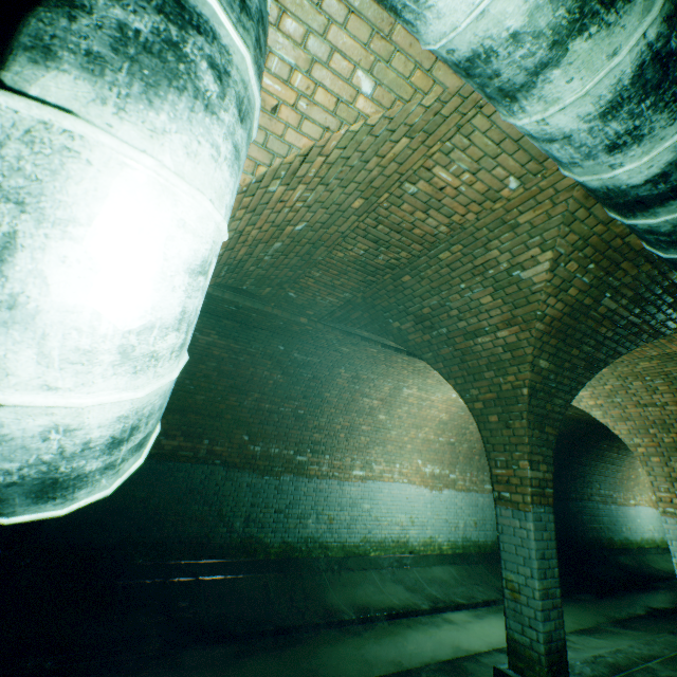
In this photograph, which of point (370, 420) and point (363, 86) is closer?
point (363, 86)

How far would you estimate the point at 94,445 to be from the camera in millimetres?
871

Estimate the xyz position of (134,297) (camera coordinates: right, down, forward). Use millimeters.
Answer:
(-450, -90, 749)

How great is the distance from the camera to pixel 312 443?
796 cm

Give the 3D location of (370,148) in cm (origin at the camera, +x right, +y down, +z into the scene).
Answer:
(24, -139, 248)

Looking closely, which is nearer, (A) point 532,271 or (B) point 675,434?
(A) point 532,271

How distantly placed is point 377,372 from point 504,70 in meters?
6.89

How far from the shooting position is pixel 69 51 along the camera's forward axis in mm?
634

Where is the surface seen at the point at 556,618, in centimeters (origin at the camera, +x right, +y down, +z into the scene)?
(234, 300, 363)

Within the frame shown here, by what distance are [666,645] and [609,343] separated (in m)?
5.11

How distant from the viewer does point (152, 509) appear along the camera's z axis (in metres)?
6.11

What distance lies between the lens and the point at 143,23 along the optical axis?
70cm

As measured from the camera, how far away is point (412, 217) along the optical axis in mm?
3289

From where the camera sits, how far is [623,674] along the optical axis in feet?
14.0

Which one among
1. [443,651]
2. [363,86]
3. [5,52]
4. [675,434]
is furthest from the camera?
[675,434]

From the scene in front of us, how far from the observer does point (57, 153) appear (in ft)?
2.02

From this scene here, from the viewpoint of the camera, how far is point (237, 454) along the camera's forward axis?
7070mm

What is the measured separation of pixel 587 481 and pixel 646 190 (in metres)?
16.2

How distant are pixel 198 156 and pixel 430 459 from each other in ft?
33.3

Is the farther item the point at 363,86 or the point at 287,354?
the point at 287,354

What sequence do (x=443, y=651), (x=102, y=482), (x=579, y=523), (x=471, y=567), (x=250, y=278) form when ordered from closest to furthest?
(x=102, y=482)
(x=250, y=278)
(x=443, y=651)
(x=471, y=567)
(x=579, y=523)

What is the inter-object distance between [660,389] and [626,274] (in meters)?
4.31

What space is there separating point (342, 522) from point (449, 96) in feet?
27.0
